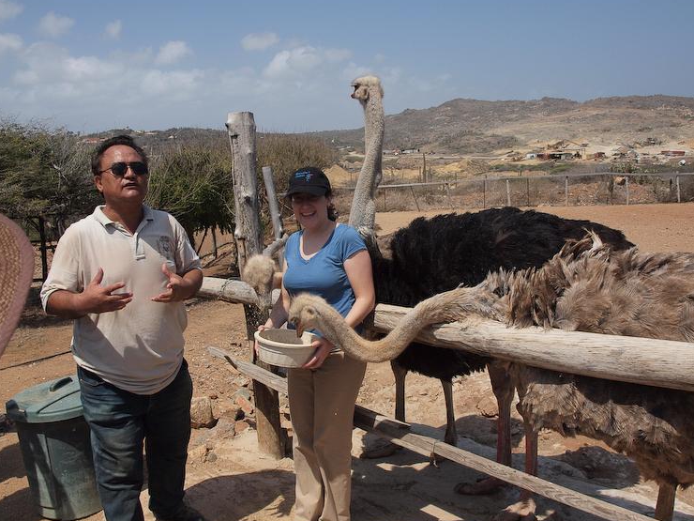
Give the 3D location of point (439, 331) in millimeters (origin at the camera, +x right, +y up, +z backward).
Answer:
(397, -306, -2733)

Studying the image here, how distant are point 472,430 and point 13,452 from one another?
326 centimetres

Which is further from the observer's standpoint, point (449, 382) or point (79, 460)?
point (449, 382)

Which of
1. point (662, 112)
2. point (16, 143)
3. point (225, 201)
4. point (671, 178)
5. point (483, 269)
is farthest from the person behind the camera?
point (662, 112)

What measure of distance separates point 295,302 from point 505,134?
65.1 meters

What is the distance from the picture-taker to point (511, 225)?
11.6ft

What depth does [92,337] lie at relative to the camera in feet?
8.99

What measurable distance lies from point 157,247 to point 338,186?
20855 mm

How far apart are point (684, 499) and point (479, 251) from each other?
1930 mm

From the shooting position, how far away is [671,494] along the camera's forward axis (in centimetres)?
271

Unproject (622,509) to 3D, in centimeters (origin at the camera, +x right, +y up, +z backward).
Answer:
(103, -93, -237)

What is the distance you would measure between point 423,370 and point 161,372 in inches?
62.5

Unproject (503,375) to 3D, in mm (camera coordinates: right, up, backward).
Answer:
(893, -654, -3633)

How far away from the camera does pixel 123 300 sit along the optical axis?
8.26 feet

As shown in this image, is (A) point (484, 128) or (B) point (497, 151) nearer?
(B) point (497, 151)

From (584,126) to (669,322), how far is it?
6778 centimetres

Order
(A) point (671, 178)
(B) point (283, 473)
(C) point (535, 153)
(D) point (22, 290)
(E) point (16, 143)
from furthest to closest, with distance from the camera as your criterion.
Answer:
1. (C) point (535, 153)
2. (A) point (671, 178)
3. (E) point (16, 143)
4. (B) point (283, 473)
5. (D) point (22, 290)

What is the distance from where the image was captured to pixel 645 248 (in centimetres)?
1107

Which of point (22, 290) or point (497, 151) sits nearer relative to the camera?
point (22, 290)

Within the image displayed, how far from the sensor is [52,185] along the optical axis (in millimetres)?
9370

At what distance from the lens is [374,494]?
375 cm

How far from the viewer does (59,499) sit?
342 centimetres

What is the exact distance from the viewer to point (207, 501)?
12.0ft
